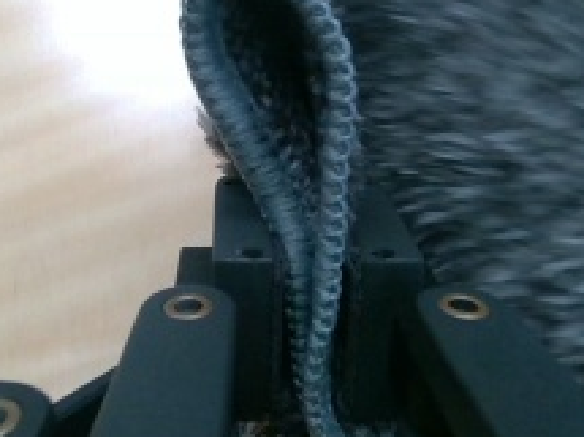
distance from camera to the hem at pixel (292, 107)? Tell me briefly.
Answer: The camera is 100 mm from the hem at pixel (292, 107).
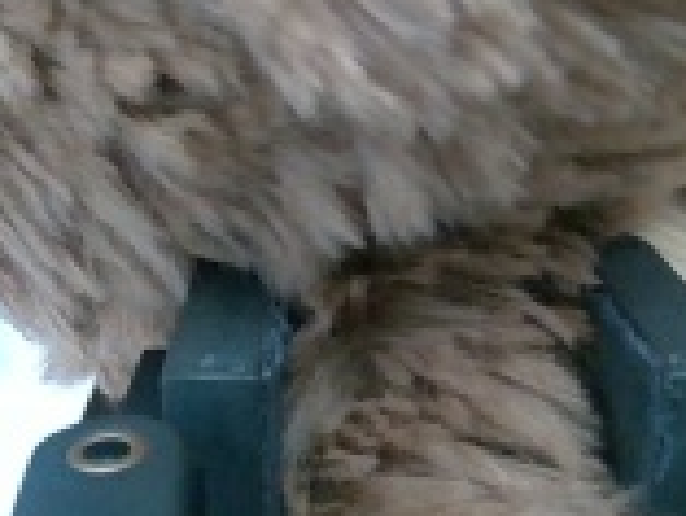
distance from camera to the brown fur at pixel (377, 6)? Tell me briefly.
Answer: The camera is 70 mm from the brown fur at pixel (377, 6).
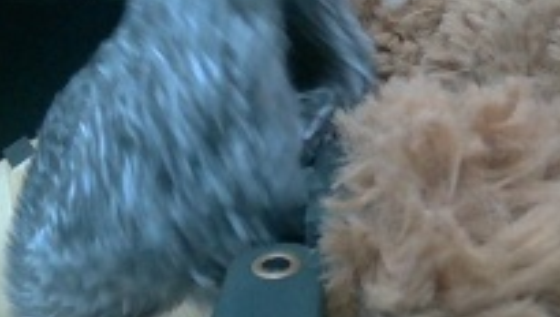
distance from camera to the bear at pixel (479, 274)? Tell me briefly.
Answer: The camera is 65 mm from the bear at pixel (479, 274).
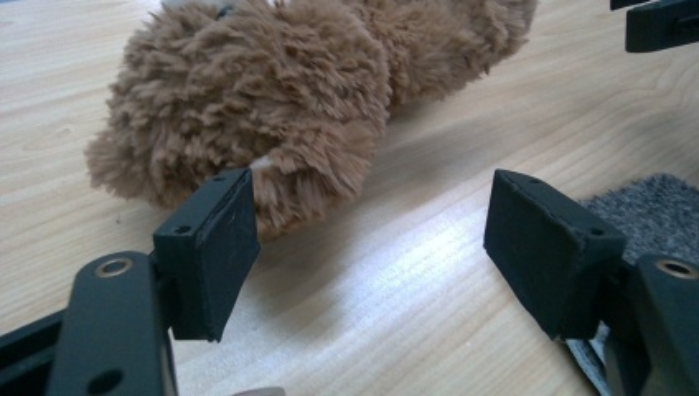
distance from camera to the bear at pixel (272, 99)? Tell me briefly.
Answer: The camera is 133 mm from the bear at pixel (272, 99).
